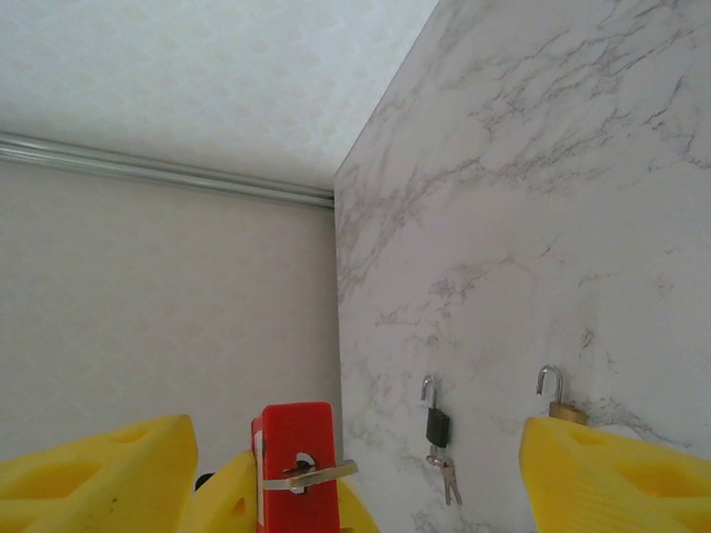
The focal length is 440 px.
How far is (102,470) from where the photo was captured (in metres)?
0.07

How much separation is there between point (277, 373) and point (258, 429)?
2.020 ft

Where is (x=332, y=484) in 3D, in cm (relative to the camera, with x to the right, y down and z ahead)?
(-0.6, 6.0, 12.2)

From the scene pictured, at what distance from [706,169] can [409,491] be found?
39.6 centimetres

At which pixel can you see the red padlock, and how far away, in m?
(291,439), 0.125 m

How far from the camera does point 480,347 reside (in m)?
0.38

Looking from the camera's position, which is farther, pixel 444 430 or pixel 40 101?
pixel 40 101

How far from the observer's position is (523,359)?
331mm

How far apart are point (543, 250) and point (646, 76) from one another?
0.12 m

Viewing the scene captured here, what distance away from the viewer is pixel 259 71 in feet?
1.97

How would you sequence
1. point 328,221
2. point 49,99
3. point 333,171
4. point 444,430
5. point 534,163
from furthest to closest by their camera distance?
point 328,221
point 333,171
point 49,99
point 444,430
point 534,163

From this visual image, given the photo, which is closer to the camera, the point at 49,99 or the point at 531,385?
the point at 531,385

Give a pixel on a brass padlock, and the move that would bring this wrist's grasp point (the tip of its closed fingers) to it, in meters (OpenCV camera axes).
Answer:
[559, 406], offset (0.133, 0.053, 0.190)

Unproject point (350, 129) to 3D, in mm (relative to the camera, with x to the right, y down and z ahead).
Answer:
(-8, -232, 720)

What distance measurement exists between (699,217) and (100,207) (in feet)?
2.59

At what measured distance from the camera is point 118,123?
678 mm

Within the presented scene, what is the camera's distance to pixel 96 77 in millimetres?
591

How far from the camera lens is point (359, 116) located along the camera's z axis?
27.30 inches

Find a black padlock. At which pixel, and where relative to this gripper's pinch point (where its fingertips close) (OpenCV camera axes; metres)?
[438, 424], offset (0.077, 0.109, 0.316)

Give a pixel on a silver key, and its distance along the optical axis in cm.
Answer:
(314, 475), 11.7 cm

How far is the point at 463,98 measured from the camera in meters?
0.45
